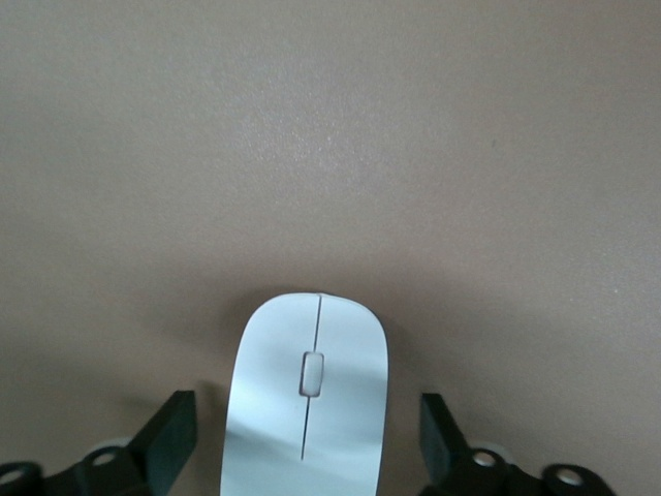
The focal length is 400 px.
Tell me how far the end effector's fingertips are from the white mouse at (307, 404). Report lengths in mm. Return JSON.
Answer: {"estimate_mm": 24}
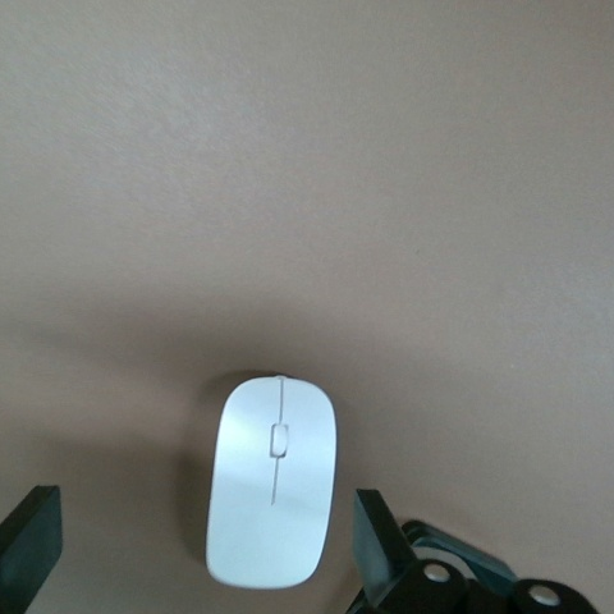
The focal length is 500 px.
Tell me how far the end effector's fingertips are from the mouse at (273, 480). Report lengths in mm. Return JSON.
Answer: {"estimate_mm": 75}
